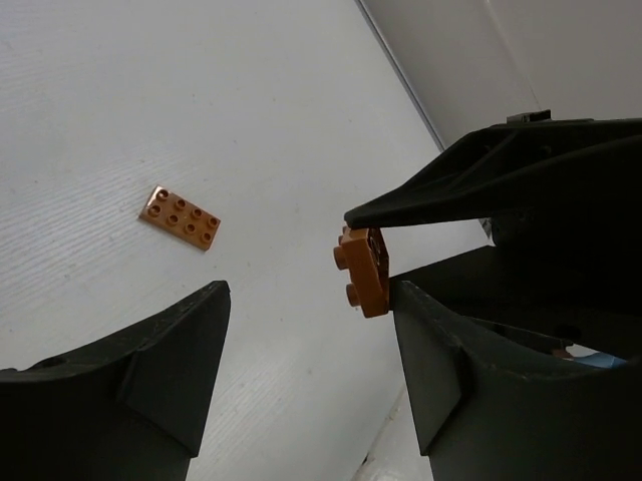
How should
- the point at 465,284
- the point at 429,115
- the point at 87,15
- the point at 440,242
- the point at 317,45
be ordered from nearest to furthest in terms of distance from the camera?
1. the point at 465,284
2. the point at 87,15
3. the point at 317,45
4. the point at 440,242
5. the point at 429,115

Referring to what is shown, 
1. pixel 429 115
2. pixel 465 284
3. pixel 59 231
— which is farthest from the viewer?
pixel 429 115

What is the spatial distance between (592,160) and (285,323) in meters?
0.316

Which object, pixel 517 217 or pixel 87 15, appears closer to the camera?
pixel 517 217

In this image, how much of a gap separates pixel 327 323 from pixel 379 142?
11.19 inches

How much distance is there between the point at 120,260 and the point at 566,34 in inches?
25.68

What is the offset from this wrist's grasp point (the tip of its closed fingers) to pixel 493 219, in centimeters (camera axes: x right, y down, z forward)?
(8.9, -2.9, 4.2)

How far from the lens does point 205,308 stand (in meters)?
0.122

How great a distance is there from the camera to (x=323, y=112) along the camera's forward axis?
507mm

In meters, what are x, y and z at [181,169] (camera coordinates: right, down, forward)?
(-0.132, -0.070, 0.360)

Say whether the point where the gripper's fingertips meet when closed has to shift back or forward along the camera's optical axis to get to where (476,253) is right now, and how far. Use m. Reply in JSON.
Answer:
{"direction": "forward", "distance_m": 0.039}

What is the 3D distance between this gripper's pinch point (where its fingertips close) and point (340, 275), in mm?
307

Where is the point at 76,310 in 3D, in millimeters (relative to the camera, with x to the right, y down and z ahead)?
(-179, 46, 281)

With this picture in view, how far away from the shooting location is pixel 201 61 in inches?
15.93

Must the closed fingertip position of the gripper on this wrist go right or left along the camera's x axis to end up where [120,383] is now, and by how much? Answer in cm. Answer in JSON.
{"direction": "left", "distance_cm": 3.2}

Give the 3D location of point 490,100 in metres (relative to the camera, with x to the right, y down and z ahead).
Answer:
(0.284, -0.249, 0.665)

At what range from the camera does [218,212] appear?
374 mm

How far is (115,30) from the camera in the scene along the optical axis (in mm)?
352

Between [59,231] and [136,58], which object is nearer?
[59,231]

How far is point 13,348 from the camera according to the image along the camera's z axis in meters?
0.253

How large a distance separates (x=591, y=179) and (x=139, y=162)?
1.079ft

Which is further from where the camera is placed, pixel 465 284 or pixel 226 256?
pixel 226 256

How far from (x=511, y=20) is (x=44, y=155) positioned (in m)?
0.638

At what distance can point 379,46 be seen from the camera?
2.097 feet

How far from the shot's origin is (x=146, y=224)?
328 mm

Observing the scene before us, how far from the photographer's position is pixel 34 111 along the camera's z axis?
11.61 inches

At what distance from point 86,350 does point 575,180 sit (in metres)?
0.142
